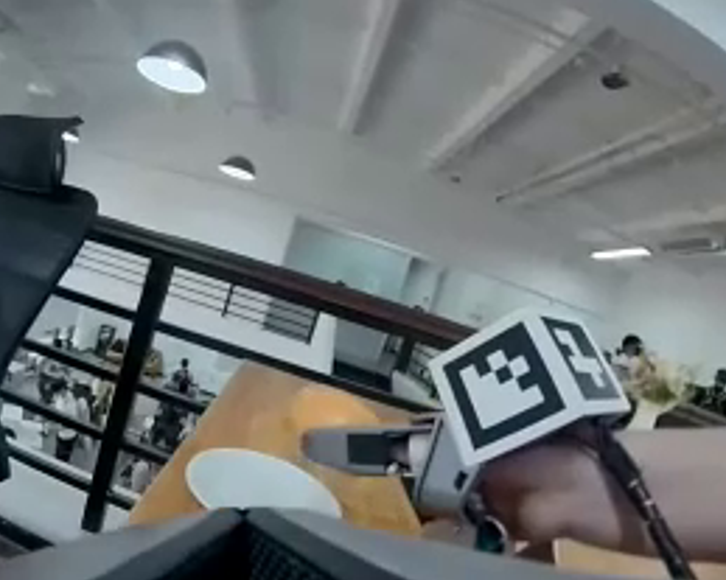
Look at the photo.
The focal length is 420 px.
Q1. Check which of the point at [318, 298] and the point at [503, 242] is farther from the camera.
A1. the point at [503, 242]

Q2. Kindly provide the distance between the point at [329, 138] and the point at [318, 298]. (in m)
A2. approximately 5.63 m

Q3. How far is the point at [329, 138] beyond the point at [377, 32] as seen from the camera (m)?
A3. approximately 2.38 m

